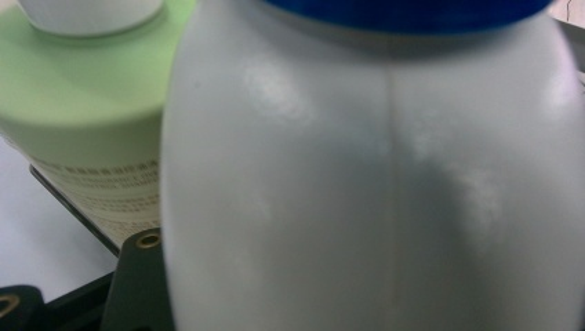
Could you estimate how far the surface at (24, 210) is from the camera? Reply in plain English.
Looks like 25.0 centimeters.
Could you estimate how far the surface at (35, 264) is from the camera? Reply in plain English.
Looks like 22.5 centimeters.
Could you estimate how far the surface at (102, 268) is from the camera? Reply in plain English.
Looks like 22.7 centimeters.
Could you estimate how far the surface at (37, 269) is from the camera? Reply in plain English.
Looks like 22.3 centimeters.
Could you estimate how far the surface at (58, 277) is from the camera? Reply in plain English.
Looks like 22.0 centimeters.
Could you estimate how far the surface at (28, 277) is from the camera? Reply in plain English.
Looks like 21.9 centimeters.
